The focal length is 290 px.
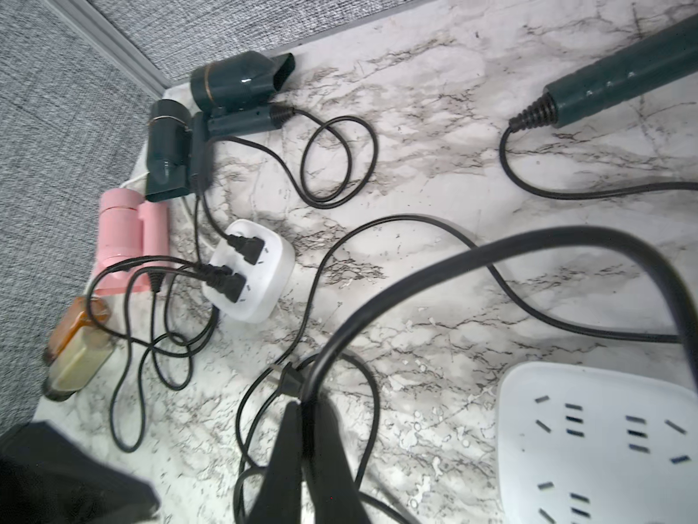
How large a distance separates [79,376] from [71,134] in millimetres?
439

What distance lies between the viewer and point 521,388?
0.659 feet

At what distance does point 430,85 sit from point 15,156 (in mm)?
686

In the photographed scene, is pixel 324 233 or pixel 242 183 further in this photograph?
pixel 242 183

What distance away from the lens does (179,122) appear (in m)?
0.446

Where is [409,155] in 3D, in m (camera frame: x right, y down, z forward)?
(0.061, -0.105, 0.316)

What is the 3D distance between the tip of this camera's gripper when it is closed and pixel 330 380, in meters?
0.191

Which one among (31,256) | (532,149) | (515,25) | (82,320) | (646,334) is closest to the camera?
(646,334)

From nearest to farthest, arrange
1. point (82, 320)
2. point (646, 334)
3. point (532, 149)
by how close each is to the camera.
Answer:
point (646, 334) < point (532, 149) < point (82, 320)

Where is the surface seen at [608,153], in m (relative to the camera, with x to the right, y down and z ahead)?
(0.197, -0.078, 0.251)

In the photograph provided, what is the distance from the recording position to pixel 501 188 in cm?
27.3

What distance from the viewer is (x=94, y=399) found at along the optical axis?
0.394 m

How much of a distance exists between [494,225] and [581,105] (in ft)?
0.329

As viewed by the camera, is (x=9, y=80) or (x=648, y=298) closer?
(x=648, y=298)

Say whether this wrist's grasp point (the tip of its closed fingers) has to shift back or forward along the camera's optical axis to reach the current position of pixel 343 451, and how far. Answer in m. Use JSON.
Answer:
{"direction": "back", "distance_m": 0.018}

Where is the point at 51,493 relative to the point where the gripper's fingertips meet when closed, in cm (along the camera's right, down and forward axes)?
(-13.2, 5.7, 3.1)

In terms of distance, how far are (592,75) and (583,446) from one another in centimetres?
23.6

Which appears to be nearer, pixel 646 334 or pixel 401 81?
pixel 646 334

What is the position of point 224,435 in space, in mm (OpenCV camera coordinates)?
(-134, 172, 301)

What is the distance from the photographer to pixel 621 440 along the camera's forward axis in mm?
180

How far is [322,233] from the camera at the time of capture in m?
0.329

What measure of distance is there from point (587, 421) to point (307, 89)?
0.431 meters

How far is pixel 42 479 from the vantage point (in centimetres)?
12.6

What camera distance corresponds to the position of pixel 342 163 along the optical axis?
34.7 centimetres

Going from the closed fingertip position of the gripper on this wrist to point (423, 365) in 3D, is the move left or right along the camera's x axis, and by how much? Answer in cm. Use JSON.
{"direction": "right", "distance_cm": 7.1}

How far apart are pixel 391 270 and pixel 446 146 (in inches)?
5.06

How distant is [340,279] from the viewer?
0.305m
